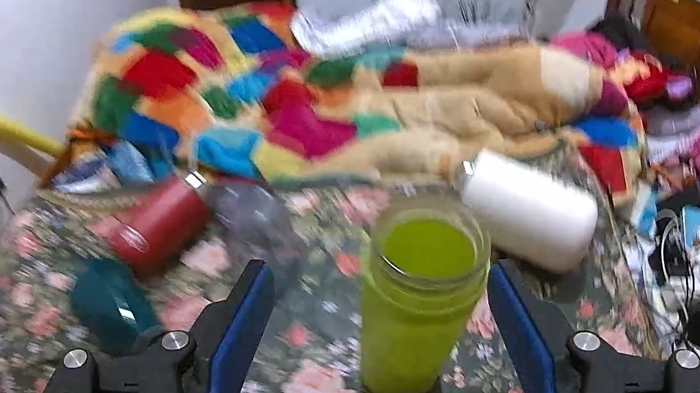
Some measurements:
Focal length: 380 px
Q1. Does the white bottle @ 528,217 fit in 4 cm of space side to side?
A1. no

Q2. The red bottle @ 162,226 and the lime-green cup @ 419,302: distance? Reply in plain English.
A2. Taking depth into account, the red bottle @ 162,226 and the lime-green cup @ 419,302 are 27.8 cm apart.

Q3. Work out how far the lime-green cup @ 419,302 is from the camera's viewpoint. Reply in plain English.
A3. The range from the camera to the lime-green cup @ 419,302 is 14.8 cm.

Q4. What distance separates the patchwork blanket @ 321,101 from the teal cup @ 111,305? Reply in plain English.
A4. The estimated distance from the teal cup @ 111,305 to the patchwork blanket @ 321,101 is 57.0 cm.

